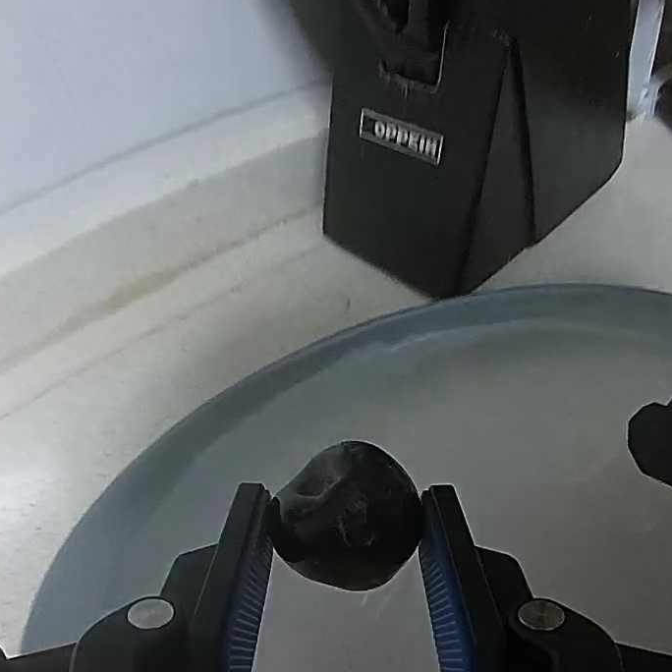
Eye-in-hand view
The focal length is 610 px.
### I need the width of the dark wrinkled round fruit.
roughly 3 cm

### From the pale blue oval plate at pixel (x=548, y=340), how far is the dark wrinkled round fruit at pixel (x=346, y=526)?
Just about 15 cm.

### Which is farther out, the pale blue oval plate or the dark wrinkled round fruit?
The pale blue oval plate is the more distant one.

